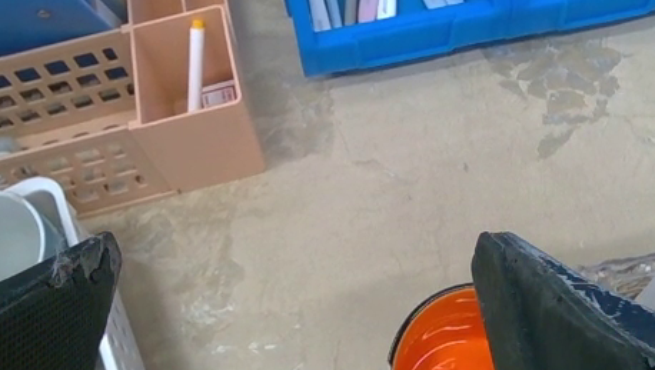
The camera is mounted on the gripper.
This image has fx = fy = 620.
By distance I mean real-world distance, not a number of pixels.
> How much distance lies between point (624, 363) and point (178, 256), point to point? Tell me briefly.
Around 367 mm.
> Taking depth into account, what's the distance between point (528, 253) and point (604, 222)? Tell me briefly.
It comes to 309 mm.
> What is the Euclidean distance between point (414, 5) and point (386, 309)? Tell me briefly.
approx 252 mm
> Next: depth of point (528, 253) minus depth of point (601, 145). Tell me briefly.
Roughly -301 mm.
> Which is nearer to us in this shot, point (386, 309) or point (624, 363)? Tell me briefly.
That's point (624, 363).
